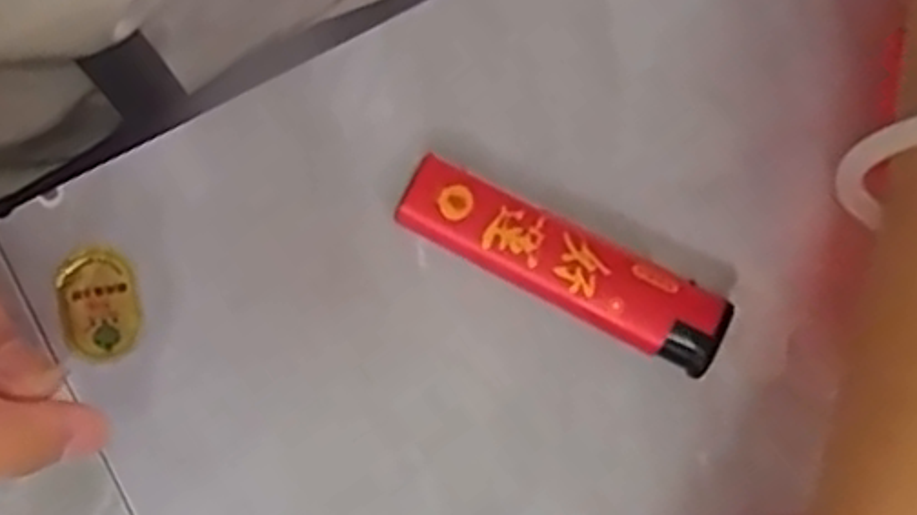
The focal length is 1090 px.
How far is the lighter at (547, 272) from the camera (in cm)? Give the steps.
Endpoints: (408, 182), (720, 343)
True size ≈ 8.1 cm
Size in pixels = √((720 - 408)² + (343 - 182)²) = 351 px
Depth = focal length × true size / size in pixels = 1090 × 8.1 / 351 = 25.2 cm
